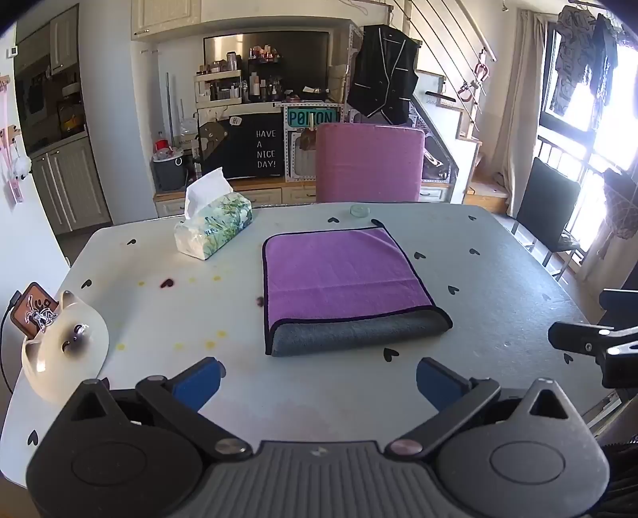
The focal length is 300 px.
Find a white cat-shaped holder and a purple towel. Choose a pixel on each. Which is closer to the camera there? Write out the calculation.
White cat-shaped holder: pixel (67, 346), depth ≈ 30.3 cm
Purple towel: pixel (342, 274), depth ≈ 55.6 cm
Comparison: 30.3 < 55.6
Closer: white cat-shaped holder
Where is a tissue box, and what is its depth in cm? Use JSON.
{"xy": [215, 227], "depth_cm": 56.9}
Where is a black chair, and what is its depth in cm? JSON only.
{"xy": [550, 203], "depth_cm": 131.1}
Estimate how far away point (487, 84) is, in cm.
200.4
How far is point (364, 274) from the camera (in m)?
0.559
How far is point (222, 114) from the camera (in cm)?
171.2
